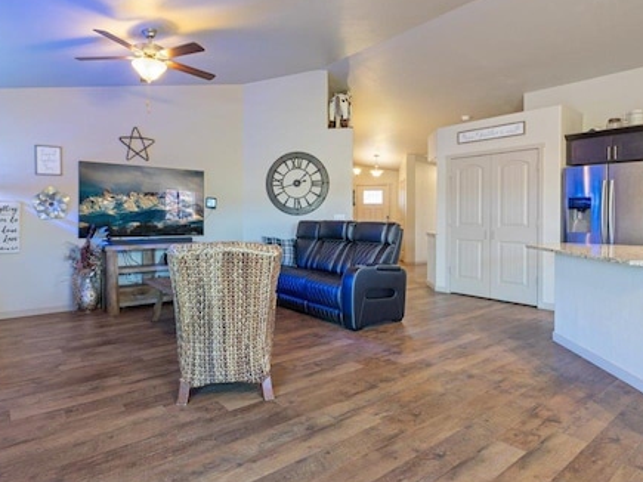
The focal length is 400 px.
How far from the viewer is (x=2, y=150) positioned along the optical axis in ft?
13.9

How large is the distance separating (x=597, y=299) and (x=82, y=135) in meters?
5.69

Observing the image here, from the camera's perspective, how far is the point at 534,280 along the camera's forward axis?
556 cm

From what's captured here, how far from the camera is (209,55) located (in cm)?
432

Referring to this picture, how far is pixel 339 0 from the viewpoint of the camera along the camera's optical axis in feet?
11.0

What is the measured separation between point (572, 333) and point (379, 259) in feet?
6.12

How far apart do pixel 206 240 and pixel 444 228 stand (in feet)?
12.2

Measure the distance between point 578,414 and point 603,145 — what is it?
3.75 metres

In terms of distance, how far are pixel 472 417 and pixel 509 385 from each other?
25.7 inches

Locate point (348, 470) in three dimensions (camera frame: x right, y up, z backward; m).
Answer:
(0.11, -1.06, -1.96)

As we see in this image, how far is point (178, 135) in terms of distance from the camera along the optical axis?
18.2 ft

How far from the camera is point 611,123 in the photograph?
5.22 meters

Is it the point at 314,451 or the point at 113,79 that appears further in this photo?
the point at 113,79

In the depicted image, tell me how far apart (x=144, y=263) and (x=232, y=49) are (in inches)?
118

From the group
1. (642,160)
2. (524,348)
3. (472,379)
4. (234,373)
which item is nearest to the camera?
(234,373)

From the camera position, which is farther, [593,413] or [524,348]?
[524,348]

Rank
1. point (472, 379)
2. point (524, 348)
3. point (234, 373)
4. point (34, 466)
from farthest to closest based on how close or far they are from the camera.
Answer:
point (524, 348)
point (472, 379)
point (234, 373)
point (34, 466)

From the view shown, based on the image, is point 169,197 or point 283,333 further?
point 169,197

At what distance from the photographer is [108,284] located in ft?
15.5

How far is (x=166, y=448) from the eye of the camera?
206 cm

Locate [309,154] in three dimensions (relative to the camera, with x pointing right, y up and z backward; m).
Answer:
(-0.20, 1.28, -5.83)

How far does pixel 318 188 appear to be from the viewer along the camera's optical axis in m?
5.87

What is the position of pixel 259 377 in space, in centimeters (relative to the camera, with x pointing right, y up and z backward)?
(-42, -89, -265)
